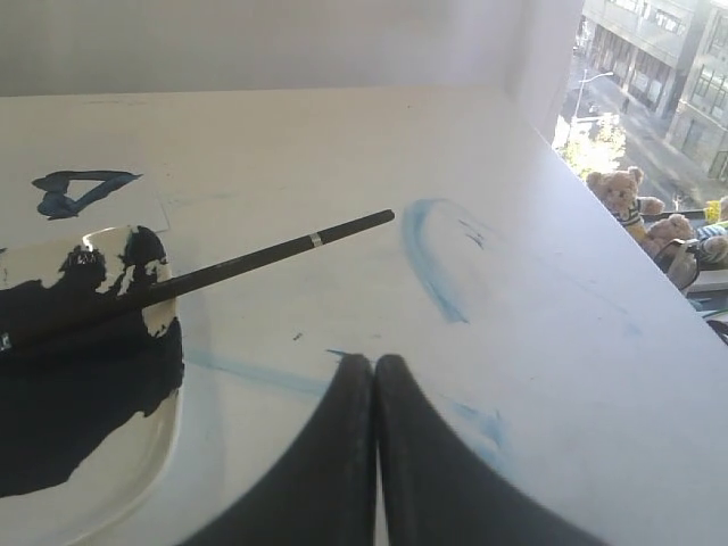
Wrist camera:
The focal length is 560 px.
Prompt: Please report the distance between the lens and pixel (55, 88). I need it in centimetres.
Response: Pixel (55, 88) sits about 74.6 cm away.

Prompt: How much deeper does pixel (418, 47) sit in the image than pixel (52, 356) in centimetres?
Response: Roughly 44.0 cm farther from the camera.

Prompt: Tell me: pixel (110, 439) or pixel (295, 27), which is nearer the camera?
Response: Pixel (110, 439) sits closer.

Prompt: Estimate depth: pixel (526, 406). I need it in centimetres.
Response: Roughly 30.7 cm from the viewpoint.

